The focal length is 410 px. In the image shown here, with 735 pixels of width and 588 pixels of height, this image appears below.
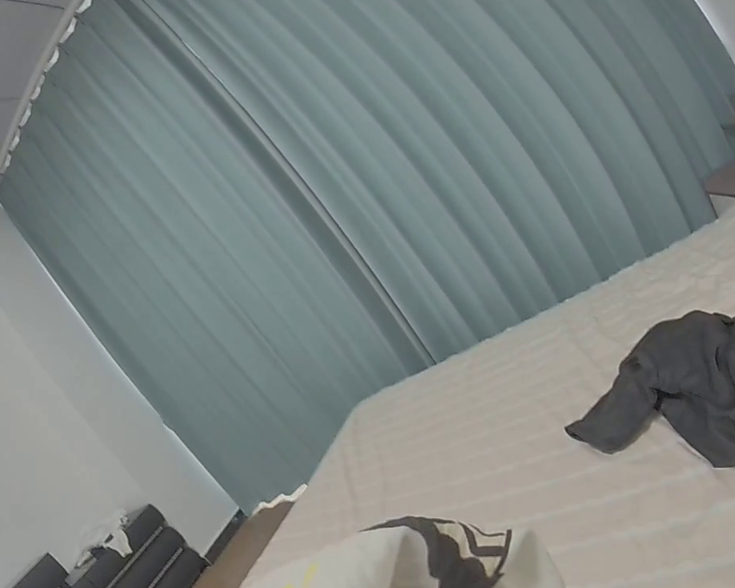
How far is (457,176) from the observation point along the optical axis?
64.36 inches

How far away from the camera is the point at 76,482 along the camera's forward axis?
1.88 metres

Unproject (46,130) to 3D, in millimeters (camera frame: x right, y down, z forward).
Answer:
(-1818, -1108, 2043)

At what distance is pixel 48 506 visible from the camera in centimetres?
166.9

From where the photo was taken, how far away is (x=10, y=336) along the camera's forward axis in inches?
74.96

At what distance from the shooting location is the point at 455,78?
5.068 feet

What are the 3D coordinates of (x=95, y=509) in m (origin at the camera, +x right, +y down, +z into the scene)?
(-1.597, 1.198, 1.862)

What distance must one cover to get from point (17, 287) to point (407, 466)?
2.57m

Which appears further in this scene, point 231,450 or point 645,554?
point 231,450

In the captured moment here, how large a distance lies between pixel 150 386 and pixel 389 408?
1.67 meters

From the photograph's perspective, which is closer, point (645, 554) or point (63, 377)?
point (645, 554)

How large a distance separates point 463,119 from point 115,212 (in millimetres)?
1776

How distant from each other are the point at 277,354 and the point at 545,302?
125.0 cm

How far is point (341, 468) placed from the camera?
1.21 metres

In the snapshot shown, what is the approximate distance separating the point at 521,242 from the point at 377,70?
0.84 m

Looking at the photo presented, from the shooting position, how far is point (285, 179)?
1.79m

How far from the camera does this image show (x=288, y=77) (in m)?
1.68

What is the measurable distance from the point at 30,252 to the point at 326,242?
2.10 m

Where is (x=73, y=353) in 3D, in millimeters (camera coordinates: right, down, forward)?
(-1792, 274, 2138)

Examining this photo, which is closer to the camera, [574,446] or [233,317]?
[574,446]

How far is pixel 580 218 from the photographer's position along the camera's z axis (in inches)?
61.43

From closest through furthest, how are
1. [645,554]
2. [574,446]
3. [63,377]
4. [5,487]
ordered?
[645,554] < [574,446] < [5,487] < [63,377]

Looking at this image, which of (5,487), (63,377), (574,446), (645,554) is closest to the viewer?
(645,554)
